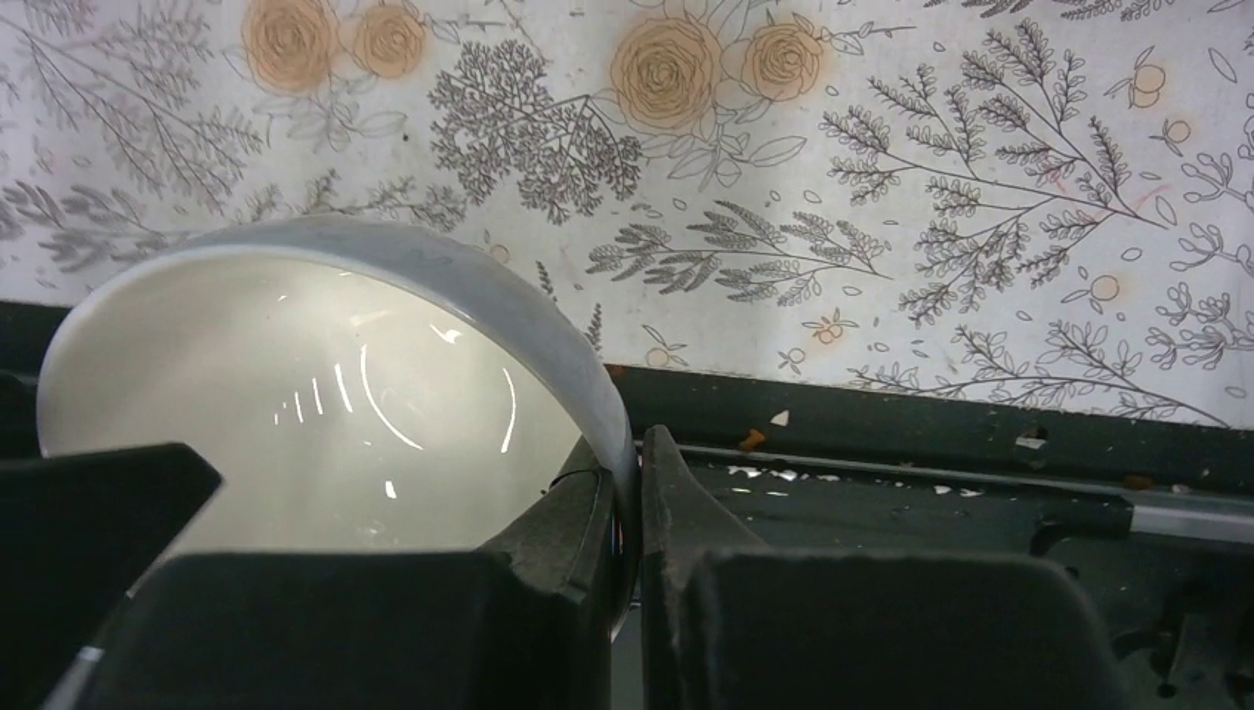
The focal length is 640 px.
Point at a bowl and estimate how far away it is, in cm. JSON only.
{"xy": [333, 348], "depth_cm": 15.6}
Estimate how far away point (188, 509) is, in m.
0.12
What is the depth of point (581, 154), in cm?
23.8
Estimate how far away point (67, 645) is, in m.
0.10
